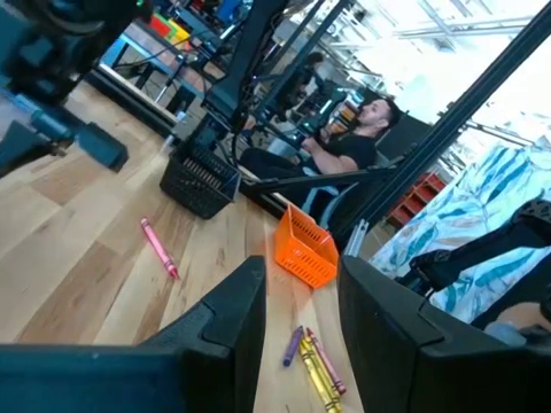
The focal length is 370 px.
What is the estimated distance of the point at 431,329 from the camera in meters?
0.063

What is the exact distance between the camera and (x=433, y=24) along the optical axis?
398.6 cm

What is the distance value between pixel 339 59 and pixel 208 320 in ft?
14.612

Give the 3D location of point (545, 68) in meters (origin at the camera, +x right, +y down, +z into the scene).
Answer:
(2.385, -1.220, 3.272)

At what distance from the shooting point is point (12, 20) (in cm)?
20.6

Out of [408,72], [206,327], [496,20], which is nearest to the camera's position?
[206,327]

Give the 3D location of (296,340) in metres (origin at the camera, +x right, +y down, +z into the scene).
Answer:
(0.026, 0.167, 0.463)

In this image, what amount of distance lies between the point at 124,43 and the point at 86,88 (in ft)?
3.738

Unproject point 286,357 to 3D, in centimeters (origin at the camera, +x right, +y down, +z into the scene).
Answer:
(1.2, 17.2, 42.0)

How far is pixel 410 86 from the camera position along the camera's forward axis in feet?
13.634

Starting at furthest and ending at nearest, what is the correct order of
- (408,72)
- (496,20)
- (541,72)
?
(408,72) > (496,20) > (541,72)

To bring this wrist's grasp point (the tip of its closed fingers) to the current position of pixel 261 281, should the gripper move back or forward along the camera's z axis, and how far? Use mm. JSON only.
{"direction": "back", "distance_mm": 25}

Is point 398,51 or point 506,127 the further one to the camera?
point 398,51

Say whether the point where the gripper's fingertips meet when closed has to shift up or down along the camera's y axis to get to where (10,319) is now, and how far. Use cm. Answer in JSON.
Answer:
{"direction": "down", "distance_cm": 5.6}

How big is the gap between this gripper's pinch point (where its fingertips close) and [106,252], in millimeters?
305

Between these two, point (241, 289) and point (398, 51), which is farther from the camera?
point (398, 51)

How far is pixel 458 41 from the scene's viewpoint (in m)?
3.880

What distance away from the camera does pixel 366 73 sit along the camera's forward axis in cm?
407.5

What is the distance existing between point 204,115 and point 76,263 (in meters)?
0.452

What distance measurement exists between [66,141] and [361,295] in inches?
10.40

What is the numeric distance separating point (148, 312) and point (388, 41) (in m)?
4.562

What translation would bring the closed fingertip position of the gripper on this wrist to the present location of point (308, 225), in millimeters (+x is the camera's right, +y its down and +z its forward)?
(54, 17, 620)

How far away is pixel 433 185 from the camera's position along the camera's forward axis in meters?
3.346

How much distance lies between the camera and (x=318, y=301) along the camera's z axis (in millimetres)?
602

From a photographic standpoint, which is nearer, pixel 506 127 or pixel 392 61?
pixel 506 127

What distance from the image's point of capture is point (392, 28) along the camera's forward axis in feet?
13.679

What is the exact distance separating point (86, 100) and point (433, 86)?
13.539ft
